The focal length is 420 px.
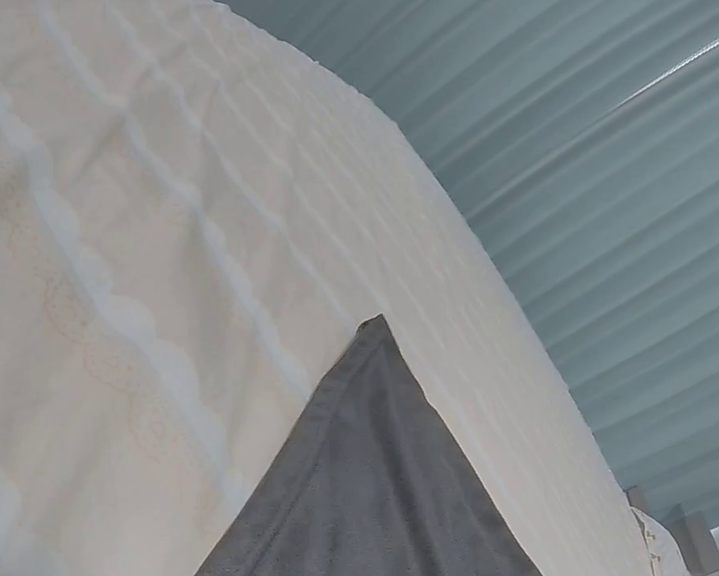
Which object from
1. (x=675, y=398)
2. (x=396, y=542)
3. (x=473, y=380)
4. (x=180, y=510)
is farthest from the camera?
(x=675, y=398)

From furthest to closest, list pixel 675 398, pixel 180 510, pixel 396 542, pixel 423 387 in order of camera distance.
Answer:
pixel 675 398
pixel 423 387
pixel 396 542
pixel 180 510

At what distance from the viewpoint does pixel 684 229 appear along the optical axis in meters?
1.24

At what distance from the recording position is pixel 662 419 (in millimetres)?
1322

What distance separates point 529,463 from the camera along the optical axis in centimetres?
45.5

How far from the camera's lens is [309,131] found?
50.0 centimetres

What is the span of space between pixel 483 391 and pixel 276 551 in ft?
1.19

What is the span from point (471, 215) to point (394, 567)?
1.44m

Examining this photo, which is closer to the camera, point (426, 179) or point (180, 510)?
point (180, 510)

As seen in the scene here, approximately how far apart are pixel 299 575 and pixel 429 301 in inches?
14.46

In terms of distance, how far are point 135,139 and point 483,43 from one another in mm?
1522

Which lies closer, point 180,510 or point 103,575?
point 103,575

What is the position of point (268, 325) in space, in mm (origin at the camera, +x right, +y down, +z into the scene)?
(-48, 19, 220)

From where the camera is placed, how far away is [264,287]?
0.781 feet

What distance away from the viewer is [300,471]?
16.6 cm

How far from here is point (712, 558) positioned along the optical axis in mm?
1156

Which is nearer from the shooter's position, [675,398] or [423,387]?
[423,387]

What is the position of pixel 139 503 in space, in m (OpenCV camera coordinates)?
(-0.071, 0.065, 0.109)

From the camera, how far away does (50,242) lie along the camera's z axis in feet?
0.47

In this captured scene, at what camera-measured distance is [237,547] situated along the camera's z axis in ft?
0.40

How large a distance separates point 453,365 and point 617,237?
48.28 inches

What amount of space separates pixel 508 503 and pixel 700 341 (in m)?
1.40

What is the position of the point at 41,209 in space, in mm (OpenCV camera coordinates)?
(-127, -39, 148)
